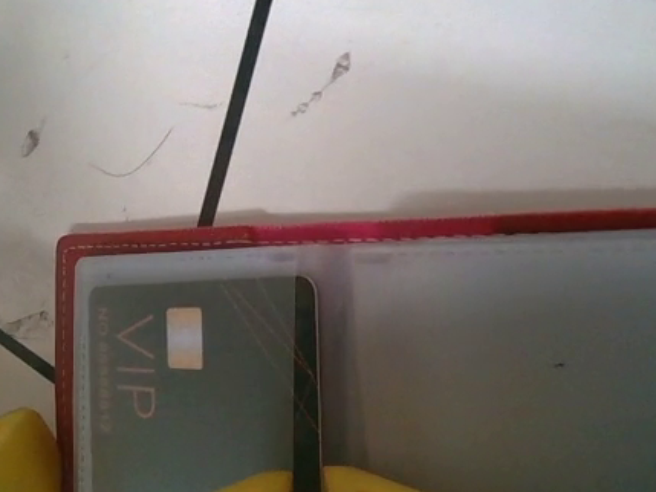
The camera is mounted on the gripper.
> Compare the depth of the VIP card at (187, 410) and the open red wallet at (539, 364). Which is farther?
the VIP card
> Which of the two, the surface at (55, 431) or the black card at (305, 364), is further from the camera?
the surface at (55, 431)
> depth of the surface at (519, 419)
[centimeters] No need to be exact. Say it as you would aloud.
eight centimetres
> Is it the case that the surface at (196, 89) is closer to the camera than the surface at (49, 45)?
yes
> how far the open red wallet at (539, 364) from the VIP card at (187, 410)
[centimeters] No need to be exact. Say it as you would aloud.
six centimetres
